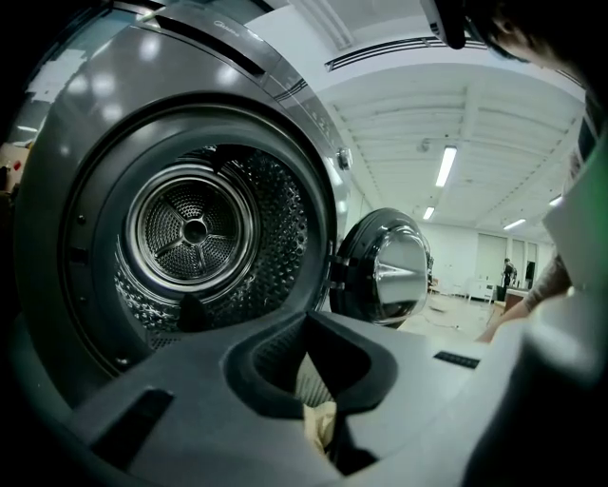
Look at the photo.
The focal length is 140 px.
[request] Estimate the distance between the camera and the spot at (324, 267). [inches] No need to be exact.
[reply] 15
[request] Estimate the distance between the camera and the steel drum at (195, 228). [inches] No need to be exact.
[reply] 19
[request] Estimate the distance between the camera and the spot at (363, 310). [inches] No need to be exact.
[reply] 14
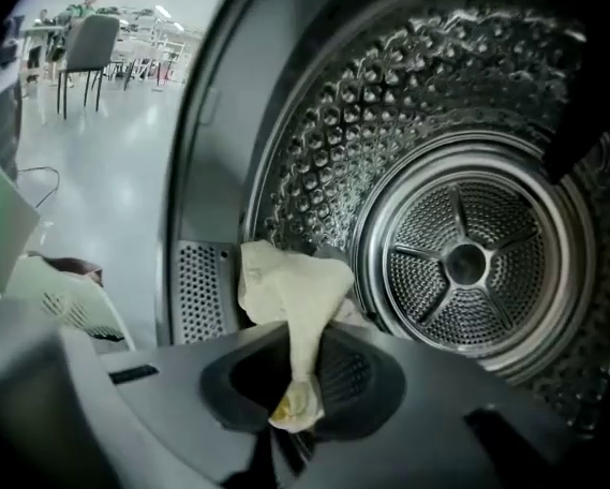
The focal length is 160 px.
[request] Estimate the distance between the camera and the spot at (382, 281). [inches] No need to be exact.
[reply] 17
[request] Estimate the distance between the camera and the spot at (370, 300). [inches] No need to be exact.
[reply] 17
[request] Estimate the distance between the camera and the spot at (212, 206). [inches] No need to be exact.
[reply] 6
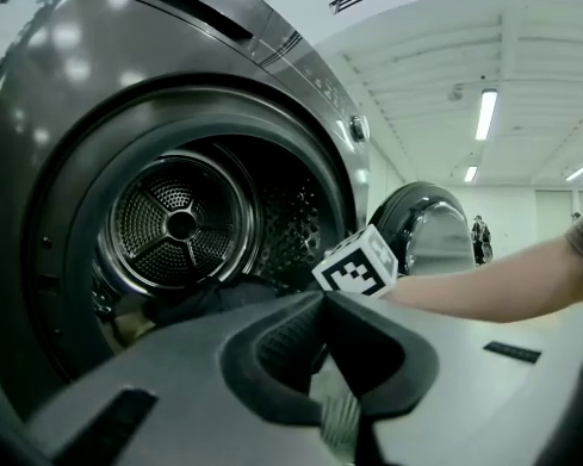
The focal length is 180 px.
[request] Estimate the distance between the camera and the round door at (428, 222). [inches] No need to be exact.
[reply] 14
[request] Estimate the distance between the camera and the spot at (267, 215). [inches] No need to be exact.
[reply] 27
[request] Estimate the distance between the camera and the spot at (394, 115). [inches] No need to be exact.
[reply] 91
